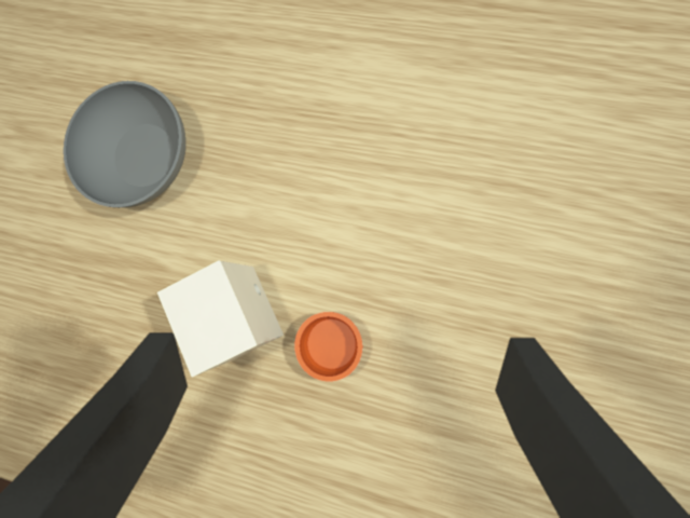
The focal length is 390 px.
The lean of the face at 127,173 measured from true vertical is 90 deg.
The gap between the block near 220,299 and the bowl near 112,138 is 8.6cm.
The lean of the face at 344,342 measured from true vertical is 90 deg.
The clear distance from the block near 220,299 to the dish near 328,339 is 1.6cm.
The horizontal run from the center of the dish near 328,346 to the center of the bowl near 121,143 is 24.7cm.
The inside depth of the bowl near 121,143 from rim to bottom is 3.0cm.
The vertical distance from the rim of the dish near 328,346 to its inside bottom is 1.5cm.
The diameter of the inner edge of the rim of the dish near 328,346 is 4.7cm.
